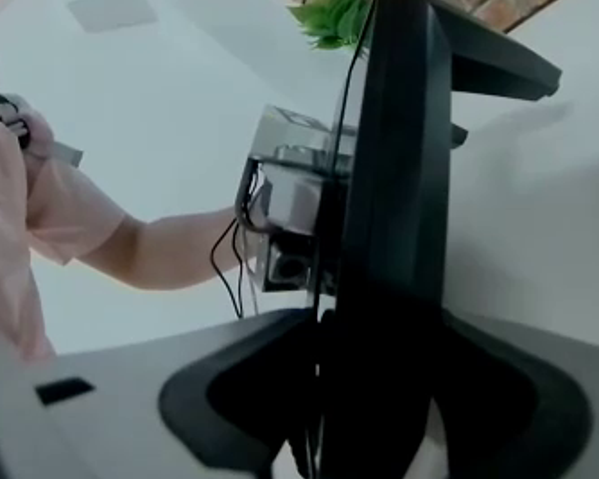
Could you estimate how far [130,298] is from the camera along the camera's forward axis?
668 mm

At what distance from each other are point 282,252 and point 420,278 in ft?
0.417

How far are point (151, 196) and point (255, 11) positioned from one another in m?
0.502

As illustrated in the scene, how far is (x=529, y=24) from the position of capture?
7.89 inches

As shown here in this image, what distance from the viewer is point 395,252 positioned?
9.0 cm

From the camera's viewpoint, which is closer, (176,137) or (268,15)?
(268,15)

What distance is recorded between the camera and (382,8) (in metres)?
0.069

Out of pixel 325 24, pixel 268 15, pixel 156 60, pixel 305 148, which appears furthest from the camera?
pixel 156 60

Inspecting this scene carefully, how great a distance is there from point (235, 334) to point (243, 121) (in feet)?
2.124

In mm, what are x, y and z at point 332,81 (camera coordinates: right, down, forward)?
(61, -347, 529)

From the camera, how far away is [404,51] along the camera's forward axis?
6.9 centimetres

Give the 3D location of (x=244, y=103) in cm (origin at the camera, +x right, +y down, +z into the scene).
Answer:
(-15.0, -33.2, 63.2)

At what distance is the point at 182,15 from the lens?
19.40 inches

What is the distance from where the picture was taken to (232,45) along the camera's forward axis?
0.508 m

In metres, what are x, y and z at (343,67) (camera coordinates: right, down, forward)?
(0.085, -0.385, 0.523)

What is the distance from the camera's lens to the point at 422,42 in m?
0.069

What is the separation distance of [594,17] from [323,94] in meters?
0.506

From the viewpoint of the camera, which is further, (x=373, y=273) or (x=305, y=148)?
(x=305, y=148)

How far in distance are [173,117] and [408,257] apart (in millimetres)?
720

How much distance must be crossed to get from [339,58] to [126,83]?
57.0 cm

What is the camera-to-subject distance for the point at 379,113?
8.1 centimetres

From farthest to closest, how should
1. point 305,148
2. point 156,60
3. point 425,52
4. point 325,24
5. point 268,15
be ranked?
point 156,60, point 268,15, point 325,24, point 305,148, point 425,52

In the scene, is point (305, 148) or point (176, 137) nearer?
point (305, 148)
